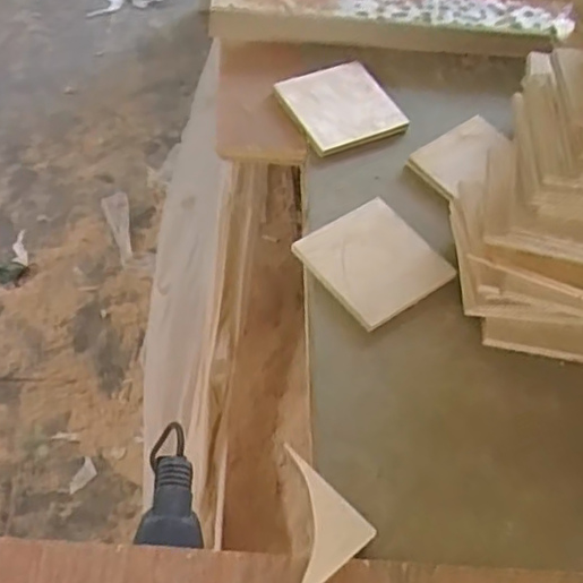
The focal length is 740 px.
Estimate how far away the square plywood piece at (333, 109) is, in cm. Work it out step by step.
Edges: (274, 87), (408, 125)
Actual size: about 13.4 cm
Size in the image = sqrt((408 - 274)^2 + (125 - 87)^2) = 139 px
Depth = focal length * actual size / size in the image = 740 * 13.4 / 139 = 71.3 cm
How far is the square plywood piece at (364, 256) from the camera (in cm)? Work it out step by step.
Edges: (331, 221), (413, 306)
Actual size: about 9.9 cm
Size in the image = sqrt((413 - 331)^2 + (306 - 221)^2) = 118 px
Depth = focal length * actual size / size in the image = 740 * 9.9 / 118 = 62.1 cm
